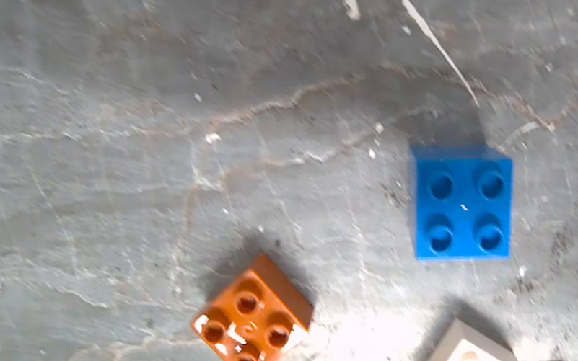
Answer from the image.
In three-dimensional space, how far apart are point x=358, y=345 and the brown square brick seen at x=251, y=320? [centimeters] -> About 4.8 cm.
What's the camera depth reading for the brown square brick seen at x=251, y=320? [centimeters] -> About 18.5 cm.
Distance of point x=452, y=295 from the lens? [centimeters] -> About 19.0 cm.
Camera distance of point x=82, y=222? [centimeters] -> About 21.2 cm.
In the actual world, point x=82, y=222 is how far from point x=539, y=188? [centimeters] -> About 17.7 cm.
